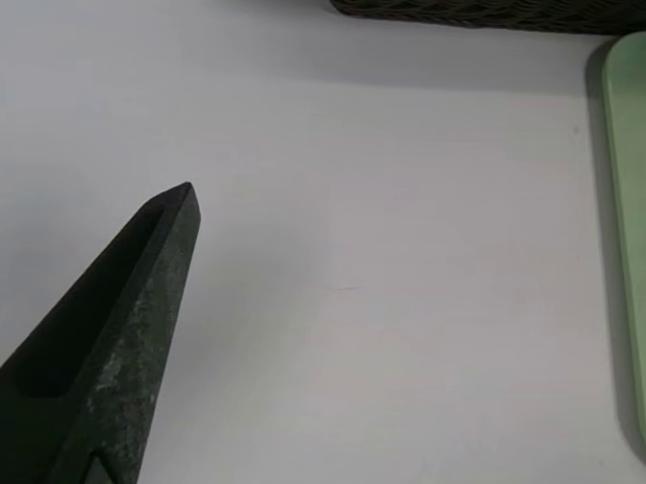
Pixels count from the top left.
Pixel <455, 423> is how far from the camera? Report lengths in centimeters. 30.8
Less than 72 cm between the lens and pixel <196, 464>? yes
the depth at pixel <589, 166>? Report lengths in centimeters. 35.3
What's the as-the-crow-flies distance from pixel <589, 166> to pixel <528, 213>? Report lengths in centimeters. 5.0
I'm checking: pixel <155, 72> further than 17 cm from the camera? yes
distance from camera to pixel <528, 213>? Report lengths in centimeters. 34.5
